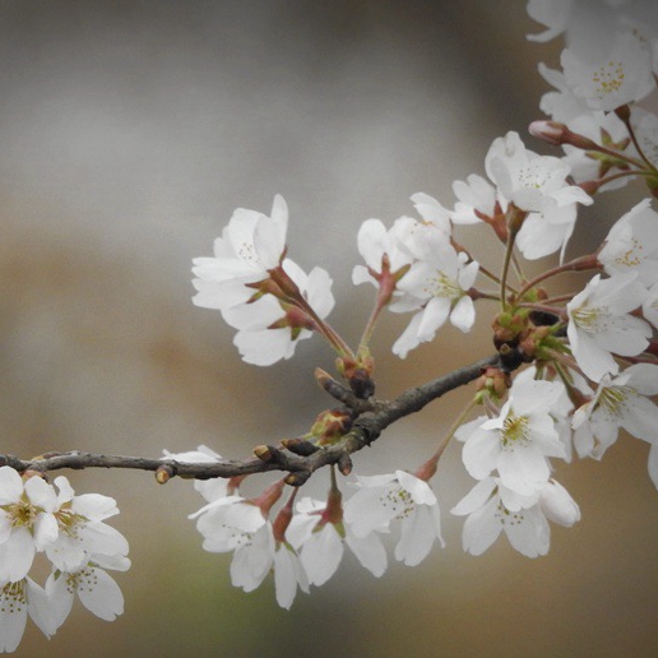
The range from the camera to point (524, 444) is 0.276 meters.
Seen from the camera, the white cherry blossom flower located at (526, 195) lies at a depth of 0.290 meters.
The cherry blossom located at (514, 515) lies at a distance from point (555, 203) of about 0.085 meters.
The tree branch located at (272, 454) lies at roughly 0.270 meters from the camera.
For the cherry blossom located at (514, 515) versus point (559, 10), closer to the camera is point (559, 10).
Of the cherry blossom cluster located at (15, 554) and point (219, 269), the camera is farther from point (219, 269).
